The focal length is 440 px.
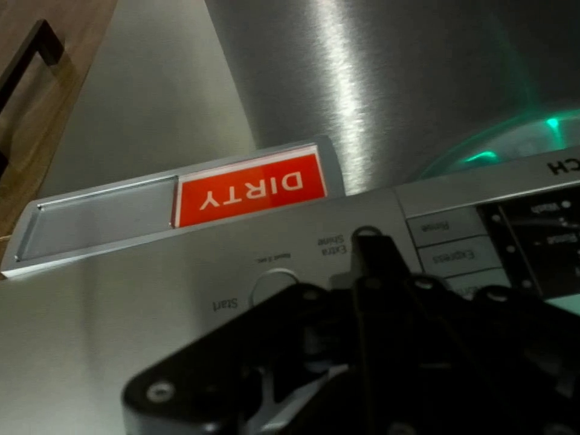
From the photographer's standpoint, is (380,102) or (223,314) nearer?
(223,314)

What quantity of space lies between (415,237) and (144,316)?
4.63 inches

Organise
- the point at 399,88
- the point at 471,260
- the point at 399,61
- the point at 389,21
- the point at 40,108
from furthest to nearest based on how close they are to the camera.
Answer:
the point at 40,108 > the point at 389,21 > the point at 399,61 > the point at 399,88 > the point at 471,260

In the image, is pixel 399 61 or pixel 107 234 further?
pixel 399 61

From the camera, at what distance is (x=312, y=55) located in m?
0.328

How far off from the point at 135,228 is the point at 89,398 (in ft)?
0.276

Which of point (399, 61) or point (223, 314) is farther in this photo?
point (399, 61)

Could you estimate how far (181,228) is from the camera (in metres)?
0.216

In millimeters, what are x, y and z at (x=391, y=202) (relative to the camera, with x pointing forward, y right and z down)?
(196, 45, -7)

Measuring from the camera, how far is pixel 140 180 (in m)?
0.248

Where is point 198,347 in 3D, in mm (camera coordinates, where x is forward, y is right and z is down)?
(97, -20, 29)

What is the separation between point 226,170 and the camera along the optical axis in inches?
9.60

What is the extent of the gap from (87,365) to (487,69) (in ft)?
0.895

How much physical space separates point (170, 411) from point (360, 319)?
0.149 feet

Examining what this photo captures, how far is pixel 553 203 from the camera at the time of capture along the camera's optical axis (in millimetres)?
182

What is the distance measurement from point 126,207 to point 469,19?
0.272 metres

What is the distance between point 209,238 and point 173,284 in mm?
27

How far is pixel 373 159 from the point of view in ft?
0.785

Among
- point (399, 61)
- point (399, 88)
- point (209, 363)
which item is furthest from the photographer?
point (399, 61)

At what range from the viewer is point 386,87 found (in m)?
0.283

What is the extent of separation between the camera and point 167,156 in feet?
0.895

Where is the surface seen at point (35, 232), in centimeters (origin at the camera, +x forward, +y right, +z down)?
(23.6, -13.5, 0.8)

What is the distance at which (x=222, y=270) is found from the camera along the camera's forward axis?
7.58 inches
